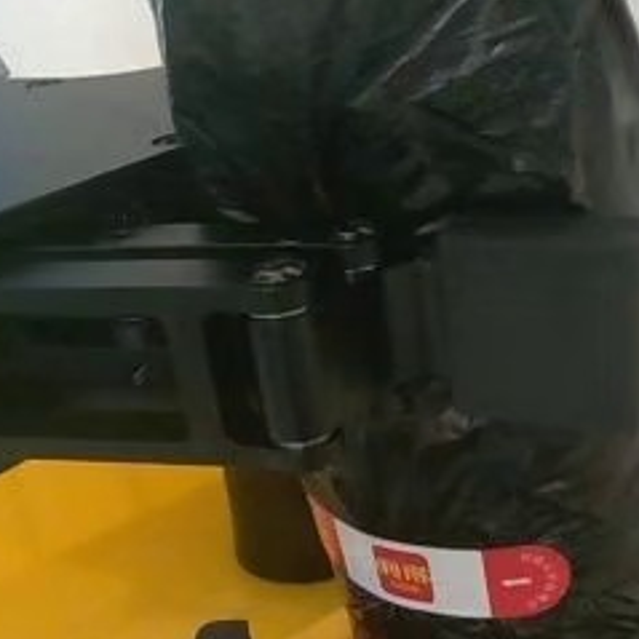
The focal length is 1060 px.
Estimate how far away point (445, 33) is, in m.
0.087
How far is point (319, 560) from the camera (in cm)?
40.4
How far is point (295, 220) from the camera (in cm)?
9.8
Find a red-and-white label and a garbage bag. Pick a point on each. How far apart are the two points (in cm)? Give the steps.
Red-and-white label: pixel (439, 581), depth ≈ 12.0 cm
Garbage bag: pixel (405, 49), depth ≈ 8.8 cm
Difference across the image ≈ 4.9 cm
Depth difference = 12.0 - 8.8 = 3.2 cm
Distance = √(difference across the image² + depth difference²) = √(4.9² + 3.2²) = 5.9 cm
